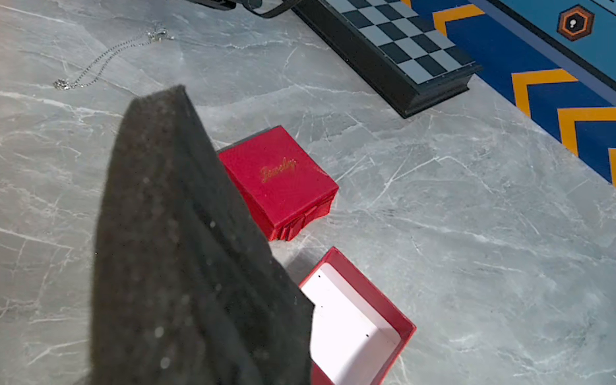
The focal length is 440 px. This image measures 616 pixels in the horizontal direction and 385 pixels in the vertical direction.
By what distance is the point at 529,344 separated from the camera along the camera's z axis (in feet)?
1.38

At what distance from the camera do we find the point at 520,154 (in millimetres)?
594

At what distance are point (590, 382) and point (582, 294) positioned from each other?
0.09 m

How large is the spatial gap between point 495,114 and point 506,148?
0.06 metres

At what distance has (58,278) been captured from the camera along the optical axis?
0.30 meters

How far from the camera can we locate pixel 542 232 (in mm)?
516

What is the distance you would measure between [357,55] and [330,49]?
43 millimetres

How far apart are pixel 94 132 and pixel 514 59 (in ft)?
2.08

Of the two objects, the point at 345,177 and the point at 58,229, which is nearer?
the point at 58,229

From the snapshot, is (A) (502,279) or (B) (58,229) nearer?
(B) (58,229)

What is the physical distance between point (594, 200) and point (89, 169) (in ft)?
1.91

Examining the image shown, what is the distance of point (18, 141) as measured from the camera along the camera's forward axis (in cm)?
34.7

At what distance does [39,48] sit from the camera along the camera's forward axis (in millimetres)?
413

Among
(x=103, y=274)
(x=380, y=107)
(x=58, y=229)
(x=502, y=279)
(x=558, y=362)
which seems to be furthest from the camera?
(x=380, y=107)

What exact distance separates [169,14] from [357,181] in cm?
29.9

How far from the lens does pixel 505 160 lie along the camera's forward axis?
57.4 centimetres

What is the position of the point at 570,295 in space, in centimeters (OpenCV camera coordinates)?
(25.3, 9.0, 47.3)

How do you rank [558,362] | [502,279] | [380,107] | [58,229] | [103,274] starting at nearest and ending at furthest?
[103,274] → [58,229] → [558,362] → [502,279] → [380,107]

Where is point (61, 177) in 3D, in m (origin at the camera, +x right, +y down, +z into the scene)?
(-0.202, -0.012, 0.344)

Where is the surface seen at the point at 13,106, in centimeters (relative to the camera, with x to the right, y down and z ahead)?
(-26.2, -7.2, 36.5)

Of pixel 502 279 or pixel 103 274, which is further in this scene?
pixel 502 279

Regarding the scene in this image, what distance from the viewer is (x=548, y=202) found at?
0.55m

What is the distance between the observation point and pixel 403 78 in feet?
1.78
